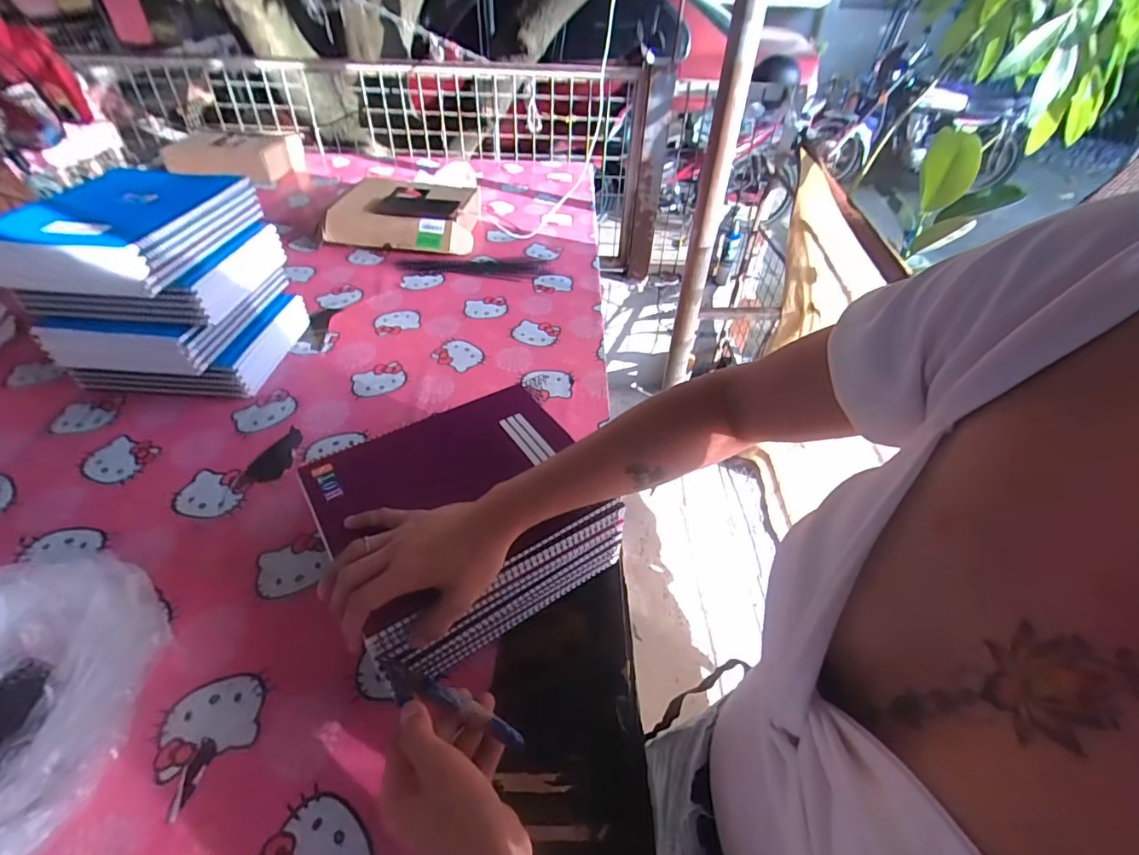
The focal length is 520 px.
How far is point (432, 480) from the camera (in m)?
0.465
